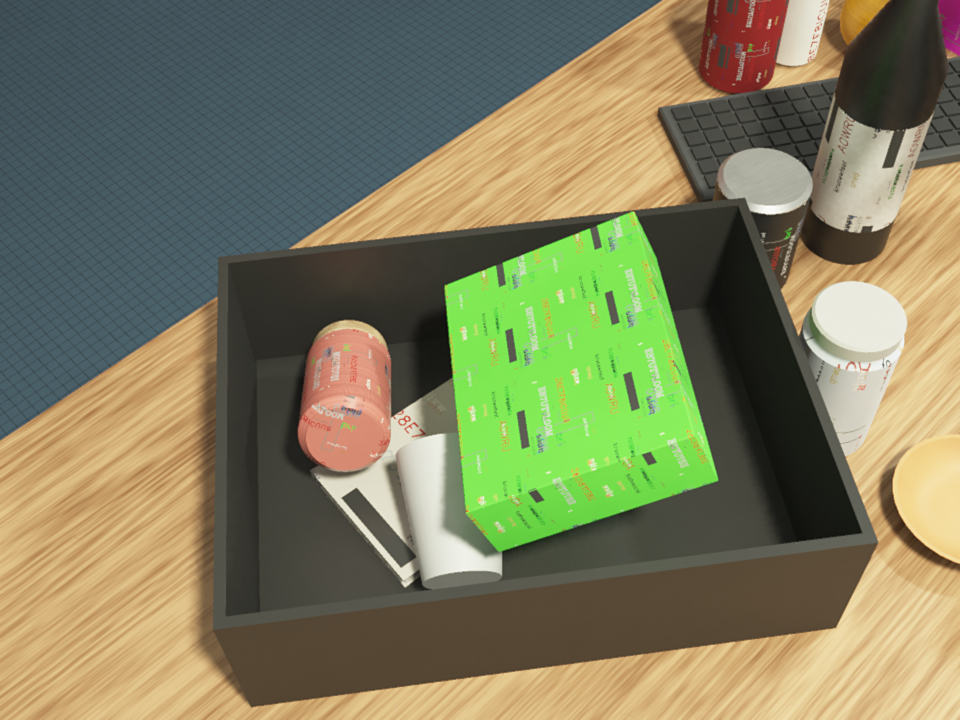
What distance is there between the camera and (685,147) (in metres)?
1.073

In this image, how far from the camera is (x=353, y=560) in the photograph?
2.727 feet

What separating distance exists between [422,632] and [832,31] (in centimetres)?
80.7

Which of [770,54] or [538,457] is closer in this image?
[538,457]

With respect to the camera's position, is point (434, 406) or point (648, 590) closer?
point (648, 590)

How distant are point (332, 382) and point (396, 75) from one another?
1784 mm

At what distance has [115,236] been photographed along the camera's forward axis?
221.0 cm

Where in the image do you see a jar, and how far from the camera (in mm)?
[346, 398], 799 mm

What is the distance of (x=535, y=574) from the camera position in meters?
0.820

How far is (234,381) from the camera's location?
0.818 meters

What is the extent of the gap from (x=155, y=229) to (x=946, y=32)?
4.989 feet

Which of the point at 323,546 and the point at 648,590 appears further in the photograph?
the point at 323,546

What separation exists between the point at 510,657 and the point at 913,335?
440 mm

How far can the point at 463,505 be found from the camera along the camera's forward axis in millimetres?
778

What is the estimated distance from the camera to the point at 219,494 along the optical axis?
731mm

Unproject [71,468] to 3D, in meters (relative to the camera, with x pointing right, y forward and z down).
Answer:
(-0.315, 0.890, 0.084)

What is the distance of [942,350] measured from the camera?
0.937m

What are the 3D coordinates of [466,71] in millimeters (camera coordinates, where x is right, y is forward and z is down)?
(-29, 2485, -620)
